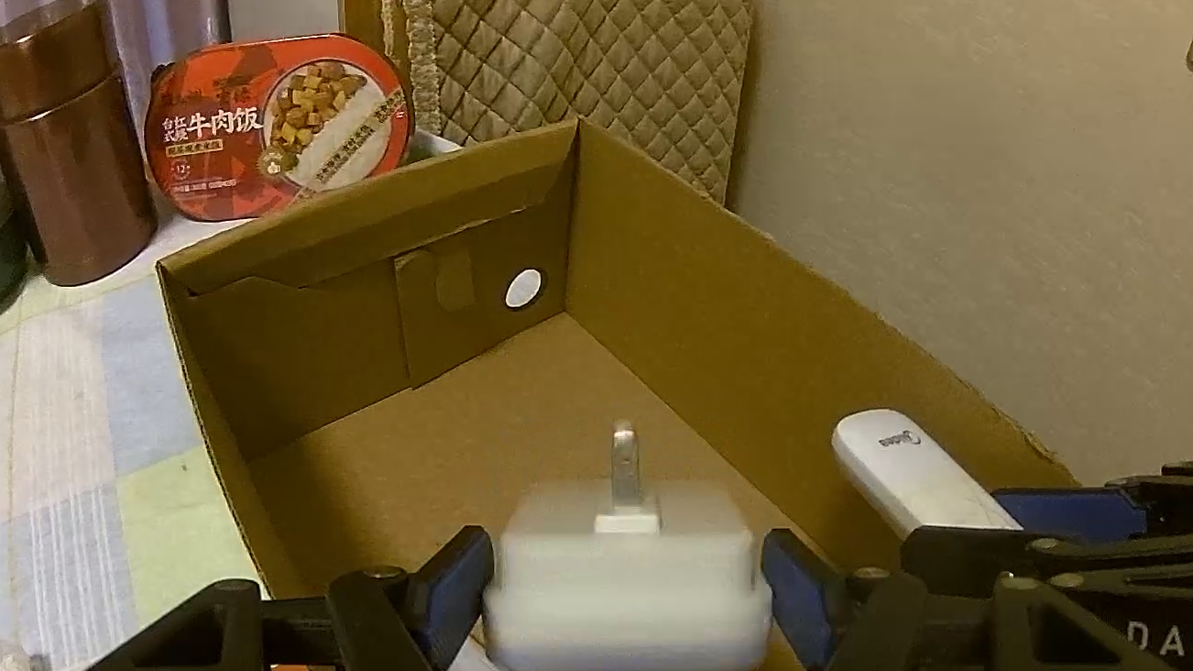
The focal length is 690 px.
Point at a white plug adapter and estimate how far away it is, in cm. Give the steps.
Pixel: (613, 579)
Opposite edges: (499, 551), (755, 548)
Span in pixels = sqrt((755 - 499)^2 + (551 - 548)^2) = 256 px
Physical span ≈ 5.1 cm
Distance from the camera = focal length * physical span / span in pixels = 690 * 5.1 / 256 = 13.7 cm
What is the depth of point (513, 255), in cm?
35.0
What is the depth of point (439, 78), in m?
0.525
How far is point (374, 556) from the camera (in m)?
0.285
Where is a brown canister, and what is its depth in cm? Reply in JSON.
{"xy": [79, 108], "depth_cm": 31.4}
